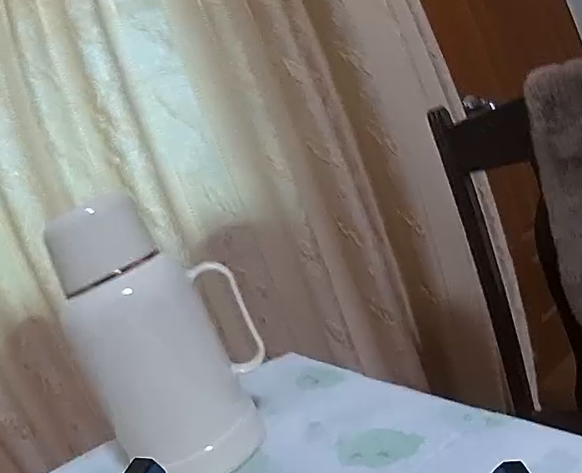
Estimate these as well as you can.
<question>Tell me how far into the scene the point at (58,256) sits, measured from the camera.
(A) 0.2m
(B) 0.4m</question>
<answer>B</answer>
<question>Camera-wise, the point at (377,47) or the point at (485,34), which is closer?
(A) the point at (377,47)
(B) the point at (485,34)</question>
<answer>A</answer>
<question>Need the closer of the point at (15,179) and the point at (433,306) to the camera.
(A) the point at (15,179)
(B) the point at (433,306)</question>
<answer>A</answer>
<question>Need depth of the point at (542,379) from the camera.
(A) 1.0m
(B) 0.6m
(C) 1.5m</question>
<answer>C</answer>
